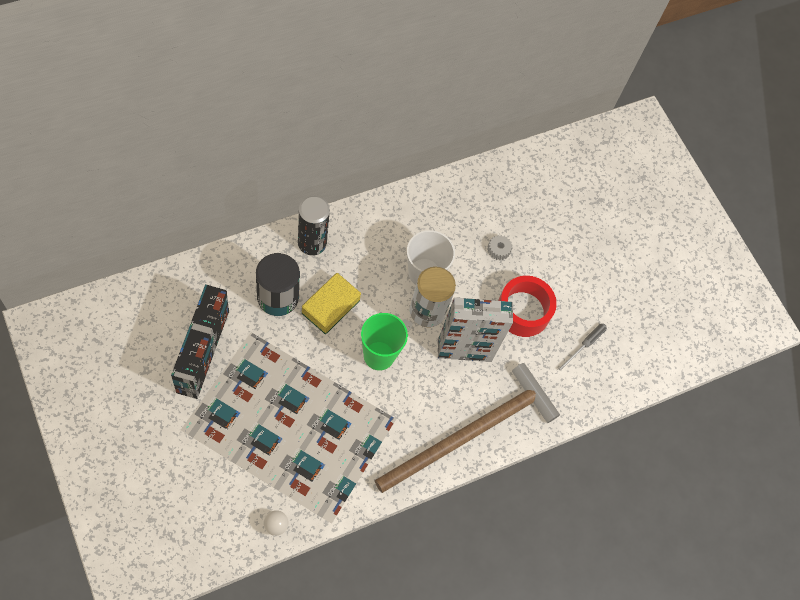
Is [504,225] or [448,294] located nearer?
[448,294]

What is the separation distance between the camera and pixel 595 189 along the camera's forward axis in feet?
6.493

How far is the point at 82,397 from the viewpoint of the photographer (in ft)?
5.595

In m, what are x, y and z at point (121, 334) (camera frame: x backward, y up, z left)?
(-1.757, -0.060, 0.480)

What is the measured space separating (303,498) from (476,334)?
39.3cm

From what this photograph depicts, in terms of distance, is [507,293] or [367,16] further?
[507,293]

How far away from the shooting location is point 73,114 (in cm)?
150.5

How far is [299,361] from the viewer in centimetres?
177.2

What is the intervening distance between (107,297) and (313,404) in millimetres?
409

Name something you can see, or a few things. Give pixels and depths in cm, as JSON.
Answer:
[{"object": "hammer", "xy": [475, 428], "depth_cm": 173.1}, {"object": "can", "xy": [277, 284], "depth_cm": 170.6}]

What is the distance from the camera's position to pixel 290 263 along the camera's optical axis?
172.4 centimetres

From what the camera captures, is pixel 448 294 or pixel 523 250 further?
pixel 523 250

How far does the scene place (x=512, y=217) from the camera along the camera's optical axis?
6.345 ft

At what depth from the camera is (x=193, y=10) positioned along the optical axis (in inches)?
55.65

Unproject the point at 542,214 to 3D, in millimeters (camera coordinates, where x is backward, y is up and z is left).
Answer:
(-1944, 163, -272)

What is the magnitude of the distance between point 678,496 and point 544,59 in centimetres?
111.4

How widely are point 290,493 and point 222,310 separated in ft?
1.074

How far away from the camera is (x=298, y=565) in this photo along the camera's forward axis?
7.444 feet
